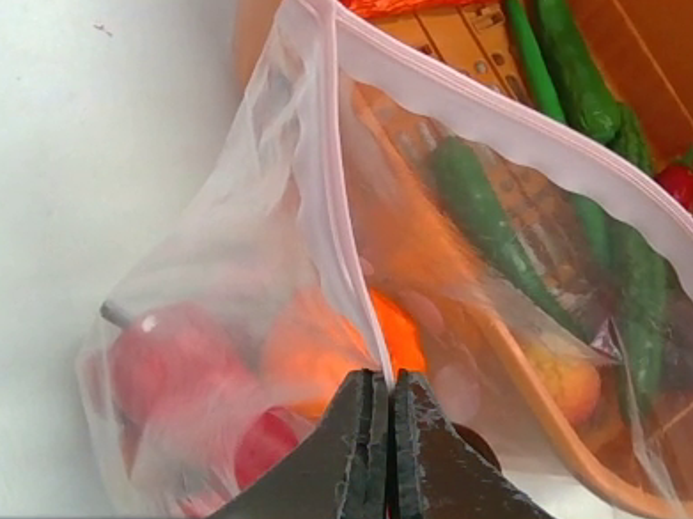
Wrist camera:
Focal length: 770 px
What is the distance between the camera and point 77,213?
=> 44.4 cm
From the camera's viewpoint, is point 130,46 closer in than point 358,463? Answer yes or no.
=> no
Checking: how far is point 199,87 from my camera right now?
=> 48.2 cm
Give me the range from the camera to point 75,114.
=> 46.0 cm
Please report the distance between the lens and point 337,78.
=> 16.1 cm
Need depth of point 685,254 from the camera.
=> 18.2 cm
